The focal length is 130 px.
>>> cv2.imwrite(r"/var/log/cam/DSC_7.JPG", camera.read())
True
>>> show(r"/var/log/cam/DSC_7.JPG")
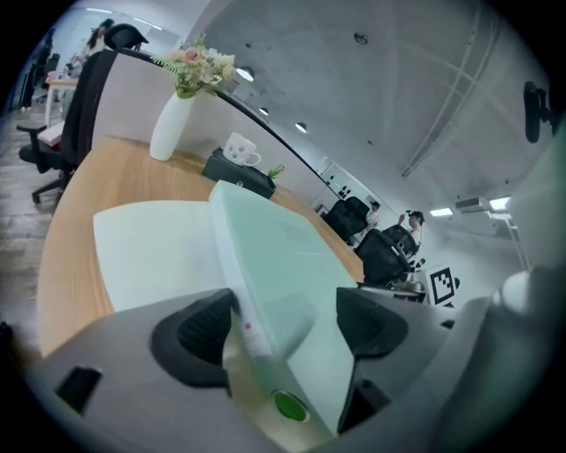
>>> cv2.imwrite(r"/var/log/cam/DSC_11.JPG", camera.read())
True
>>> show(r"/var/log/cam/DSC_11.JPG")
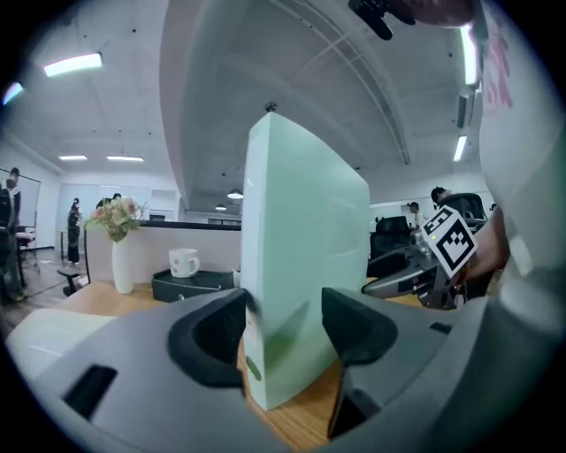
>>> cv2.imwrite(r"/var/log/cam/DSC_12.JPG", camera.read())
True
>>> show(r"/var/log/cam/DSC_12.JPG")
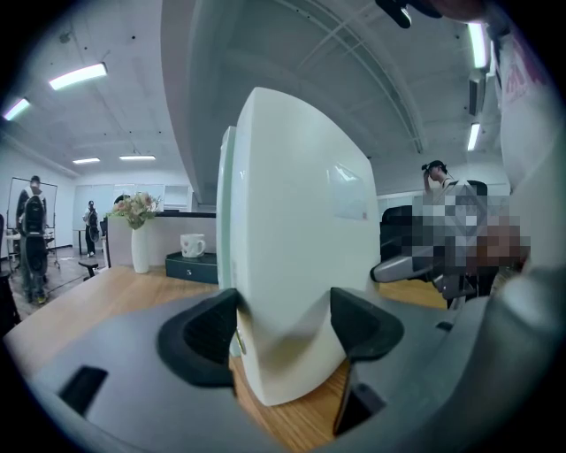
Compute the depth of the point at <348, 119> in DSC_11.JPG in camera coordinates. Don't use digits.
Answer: Two hundred thirty-three centimetres.
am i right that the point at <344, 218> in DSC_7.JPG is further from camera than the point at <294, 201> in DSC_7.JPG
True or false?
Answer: True.
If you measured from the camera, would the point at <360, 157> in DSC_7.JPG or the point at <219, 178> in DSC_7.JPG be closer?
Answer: The point at <219, 178> in DSC_7.JPG.
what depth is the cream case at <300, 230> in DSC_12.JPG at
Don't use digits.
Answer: Nine centimetres.
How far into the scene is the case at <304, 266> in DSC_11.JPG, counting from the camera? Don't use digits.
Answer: Ten centimetres.
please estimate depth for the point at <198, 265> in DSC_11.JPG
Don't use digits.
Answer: Thirty-seven centimetres.
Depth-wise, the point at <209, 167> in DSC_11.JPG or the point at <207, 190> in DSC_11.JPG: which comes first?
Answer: The point at <209, 167> in DSC_11.JPG.
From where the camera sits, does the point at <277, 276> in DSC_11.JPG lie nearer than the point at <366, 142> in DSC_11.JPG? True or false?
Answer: True.
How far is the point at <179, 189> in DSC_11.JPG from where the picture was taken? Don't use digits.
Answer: Three hundred nineteen centimetres.
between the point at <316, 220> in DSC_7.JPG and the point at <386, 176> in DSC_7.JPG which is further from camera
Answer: The point at <386, 176> in DSC_7.JPG.
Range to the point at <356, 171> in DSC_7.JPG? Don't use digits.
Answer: Four hundred forty-one centimetres.
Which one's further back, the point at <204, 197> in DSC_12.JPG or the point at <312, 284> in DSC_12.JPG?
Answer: The point at <204, 197> in DSC_12.JPG.
